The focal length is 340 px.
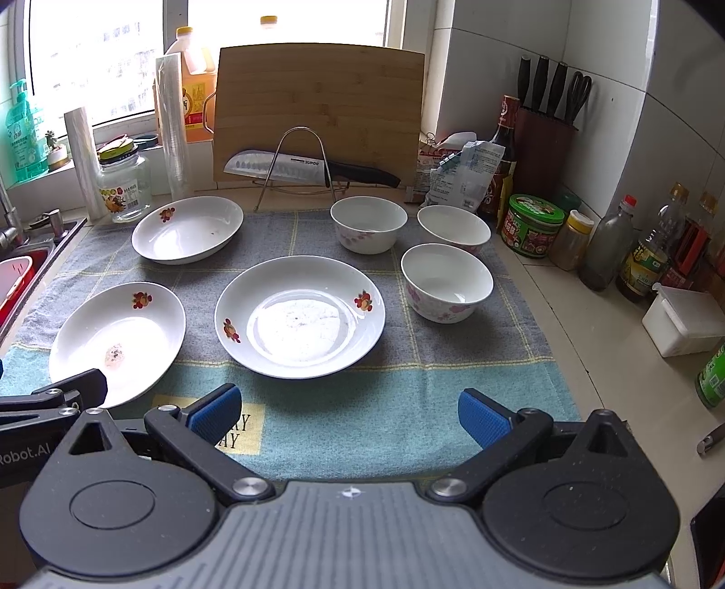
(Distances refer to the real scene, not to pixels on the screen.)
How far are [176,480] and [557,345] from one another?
44.3 centimetres

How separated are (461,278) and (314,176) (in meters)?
0.295

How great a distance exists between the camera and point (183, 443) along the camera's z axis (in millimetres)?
66

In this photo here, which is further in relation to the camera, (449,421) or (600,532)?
(449,421)

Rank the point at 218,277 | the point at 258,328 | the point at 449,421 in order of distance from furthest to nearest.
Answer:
the point at 218,277, the point at 258,328, the point at 449,421

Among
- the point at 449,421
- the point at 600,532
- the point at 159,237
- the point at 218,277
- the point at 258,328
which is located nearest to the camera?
the point at 600,532

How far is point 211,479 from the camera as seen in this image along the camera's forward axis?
0.056 m

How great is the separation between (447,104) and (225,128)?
0.405 meters

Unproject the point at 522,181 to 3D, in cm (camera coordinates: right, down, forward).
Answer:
(31.4, -24.1, 53.2)

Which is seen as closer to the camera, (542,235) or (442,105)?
(542,235)

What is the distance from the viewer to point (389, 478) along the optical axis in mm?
258

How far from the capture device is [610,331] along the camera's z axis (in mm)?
403

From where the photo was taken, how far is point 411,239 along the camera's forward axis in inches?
20.15

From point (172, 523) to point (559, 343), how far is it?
45.2cm

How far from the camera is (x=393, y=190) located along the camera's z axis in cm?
63.6

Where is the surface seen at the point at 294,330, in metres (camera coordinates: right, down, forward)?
(-0.062, 0.021, 0.359)

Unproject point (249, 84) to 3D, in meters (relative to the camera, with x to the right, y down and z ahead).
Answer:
(-0.168, -0.374, 0.446)

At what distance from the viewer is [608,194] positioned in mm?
417

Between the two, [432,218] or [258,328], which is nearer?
[258,328]

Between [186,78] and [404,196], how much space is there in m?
0.484

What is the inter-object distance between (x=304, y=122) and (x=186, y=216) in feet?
0.825

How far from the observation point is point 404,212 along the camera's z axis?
0.469 metres

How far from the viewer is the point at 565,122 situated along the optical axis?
0.449 meters
